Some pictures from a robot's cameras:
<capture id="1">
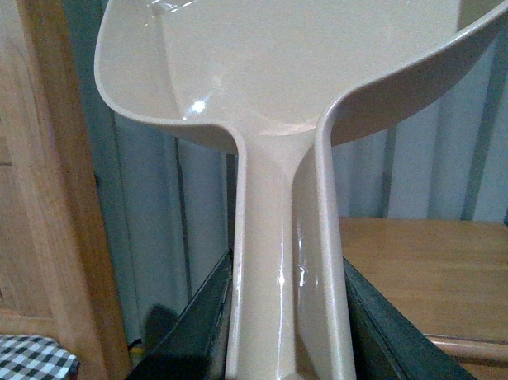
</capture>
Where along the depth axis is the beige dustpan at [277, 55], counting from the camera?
19.6 centimeters.

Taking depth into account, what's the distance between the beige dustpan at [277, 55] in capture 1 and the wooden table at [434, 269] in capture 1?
55.0 centimeters.

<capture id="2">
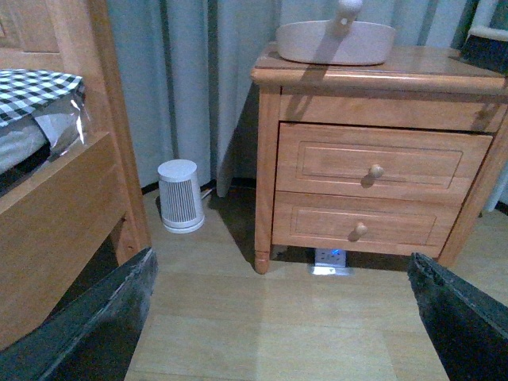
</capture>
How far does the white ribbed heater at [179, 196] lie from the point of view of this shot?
88.3 centimeters.

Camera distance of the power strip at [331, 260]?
81.5 centimeters.

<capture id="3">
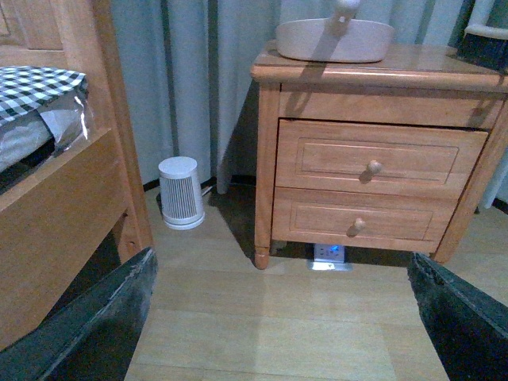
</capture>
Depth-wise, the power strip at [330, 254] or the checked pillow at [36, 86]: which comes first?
The checked pillow.

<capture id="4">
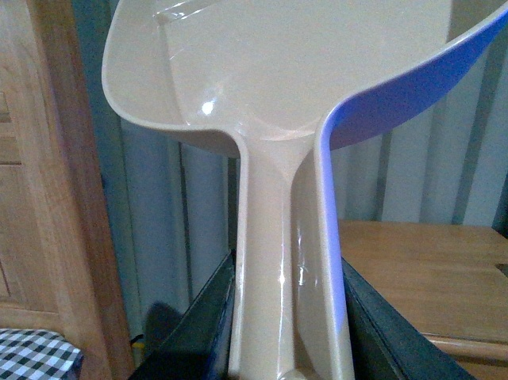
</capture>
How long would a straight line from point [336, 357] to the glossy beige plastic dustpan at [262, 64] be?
17.7 centimeters.

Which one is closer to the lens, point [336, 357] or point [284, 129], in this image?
Point [336, 357].

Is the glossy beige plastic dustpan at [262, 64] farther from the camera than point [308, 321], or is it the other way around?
The glossy beige plastic dustpan at [262, 64].

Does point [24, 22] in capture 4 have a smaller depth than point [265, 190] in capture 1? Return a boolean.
False

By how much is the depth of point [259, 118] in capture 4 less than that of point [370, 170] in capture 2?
43.0 centimeters.

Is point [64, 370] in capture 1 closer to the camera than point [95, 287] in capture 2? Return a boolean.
False

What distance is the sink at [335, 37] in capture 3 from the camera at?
55.3 centimeters.

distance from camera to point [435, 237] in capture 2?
68.5 centimeters.

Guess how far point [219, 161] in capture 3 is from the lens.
100.0 centimeters.

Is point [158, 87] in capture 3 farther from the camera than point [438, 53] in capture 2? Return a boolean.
True

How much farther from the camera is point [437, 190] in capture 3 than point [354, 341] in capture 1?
56.0 centimeters.

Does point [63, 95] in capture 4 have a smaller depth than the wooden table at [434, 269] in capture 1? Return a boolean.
True

